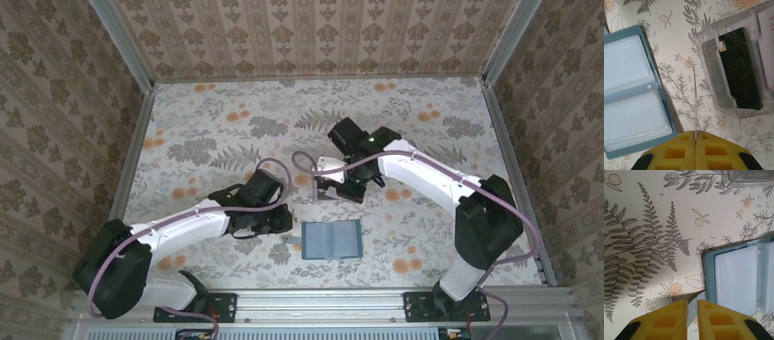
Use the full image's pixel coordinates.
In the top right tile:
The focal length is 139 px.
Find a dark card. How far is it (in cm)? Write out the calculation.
Position in the image: (740, 67)
Endpoints: (730, 32), (747, 108)
Size in the image = sqrt((747 - 730)**2 + (108 - 32)**2) = 78 px
True size ~ 8.5 cm
Depth = focal length * true size / size in the image = 139 * 8.5 / 78 = 15.1 cm
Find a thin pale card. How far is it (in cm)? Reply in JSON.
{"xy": [695, 109], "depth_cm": 19.1}
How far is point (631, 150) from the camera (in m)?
0.18
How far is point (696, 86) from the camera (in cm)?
18.7
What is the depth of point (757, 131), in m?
0.20
